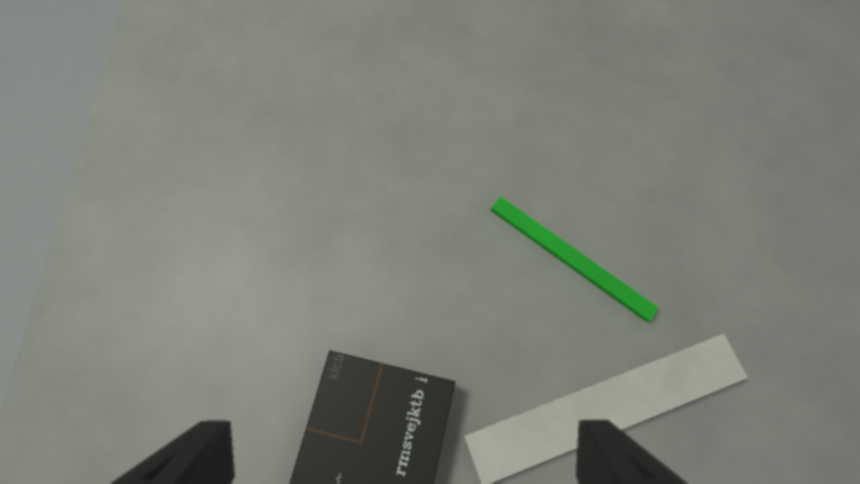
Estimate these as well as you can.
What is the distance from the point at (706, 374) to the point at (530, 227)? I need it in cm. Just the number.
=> 14.5
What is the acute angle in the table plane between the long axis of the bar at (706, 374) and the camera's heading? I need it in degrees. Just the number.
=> 67
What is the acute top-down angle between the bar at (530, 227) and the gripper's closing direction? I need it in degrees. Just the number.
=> 38
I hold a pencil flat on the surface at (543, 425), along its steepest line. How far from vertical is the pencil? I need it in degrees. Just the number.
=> 90
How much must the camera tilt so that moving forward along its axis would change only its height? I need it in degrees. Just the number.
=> 19
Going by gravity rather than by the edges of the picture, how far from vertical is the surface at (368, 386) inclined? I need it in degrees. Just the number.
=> 90
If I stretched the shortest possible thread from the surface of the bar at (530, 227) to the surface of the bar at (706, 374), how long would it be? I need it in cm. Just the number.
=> 2.4
